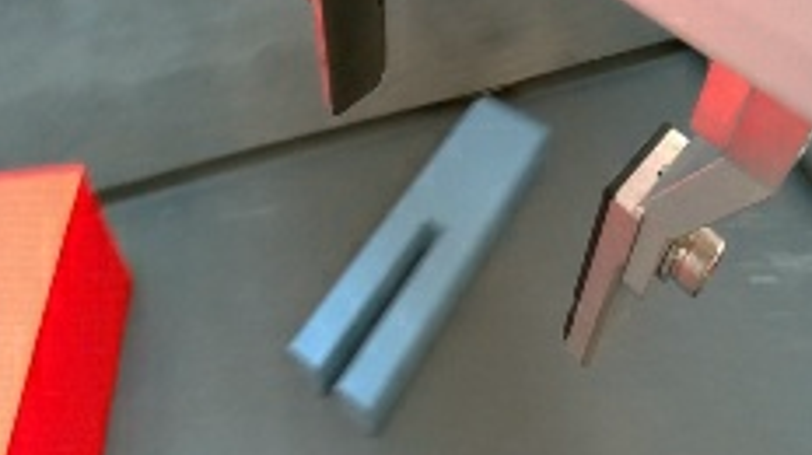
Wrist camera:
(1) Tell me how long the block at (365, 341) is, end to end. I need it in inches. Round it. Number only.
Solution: 6
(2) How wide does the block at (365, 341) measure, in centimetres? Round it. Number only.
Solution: 4
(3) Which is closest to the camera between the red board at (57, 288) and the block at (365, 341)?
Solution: red board
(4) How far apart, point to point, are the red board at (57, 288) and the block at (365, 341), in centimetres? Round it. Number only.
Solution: 11
